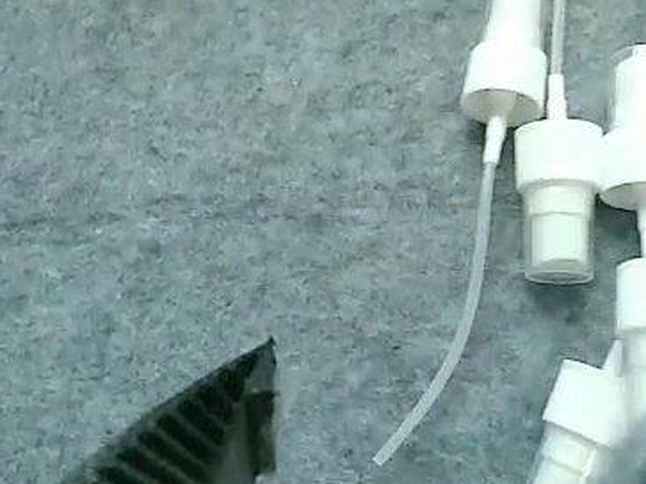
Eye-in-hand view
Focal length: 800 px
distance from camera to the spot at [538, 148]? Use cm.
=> Its depth is about 21.4 centimeters.
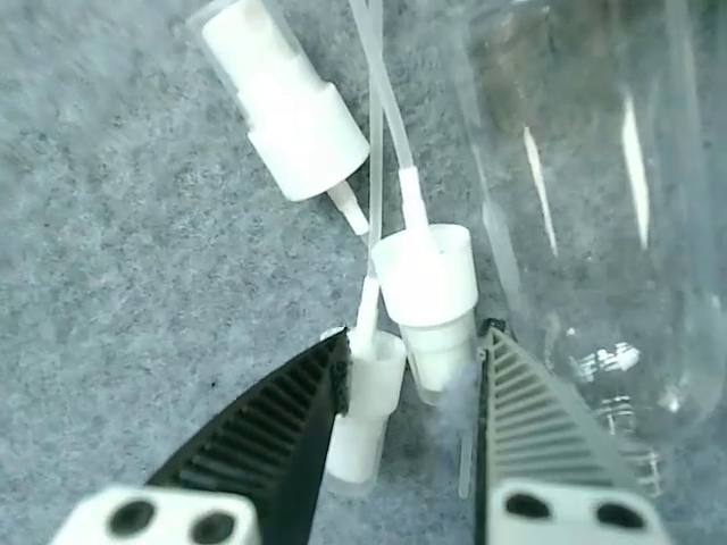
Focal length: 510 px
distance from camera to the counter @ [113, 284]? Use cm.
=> Its depth is about 14.4 centimeters.
